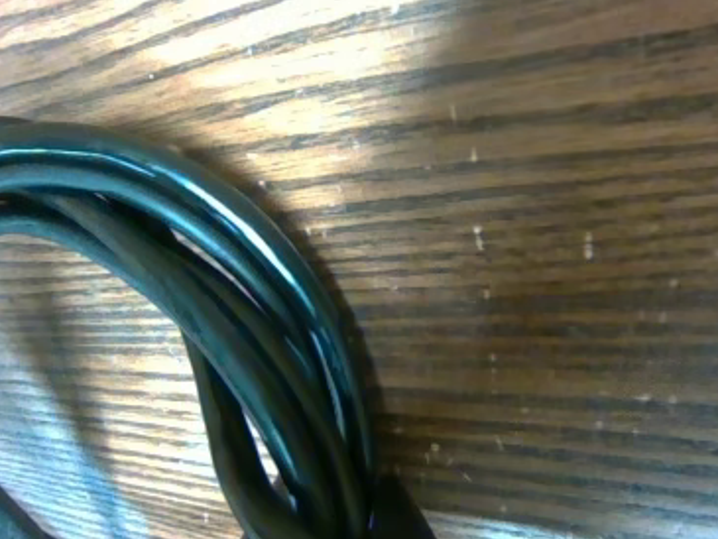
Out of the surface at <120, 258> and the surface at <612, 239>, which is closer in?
the surface at <612, 239>
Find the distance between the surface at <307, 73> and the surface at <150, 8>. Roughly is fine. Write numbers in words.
three centimetres
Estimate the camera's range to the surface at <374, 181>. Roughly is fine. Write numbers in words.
eight centimetres
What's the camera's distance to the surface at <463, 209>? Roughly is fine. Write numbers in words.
eight centimetres
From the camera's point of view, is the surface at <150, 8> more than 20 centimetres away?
no
